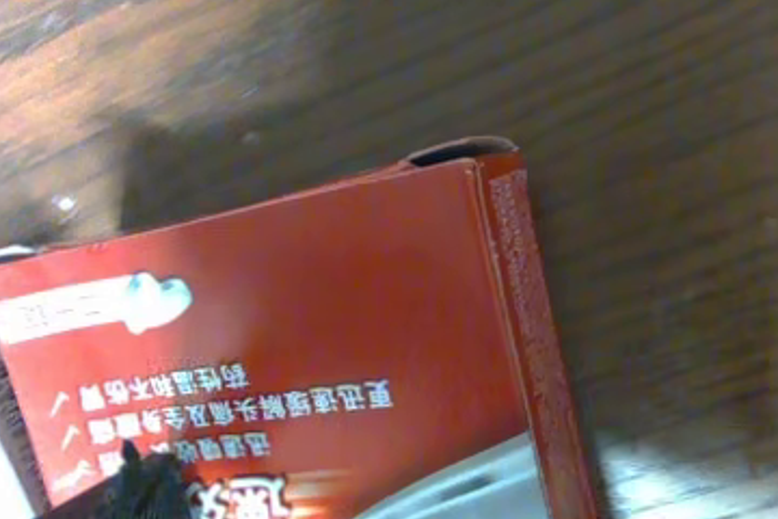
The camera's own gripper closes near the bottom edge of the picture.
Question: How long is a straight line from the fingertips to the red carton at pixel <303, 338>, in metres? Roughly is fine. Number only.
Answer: 0.03

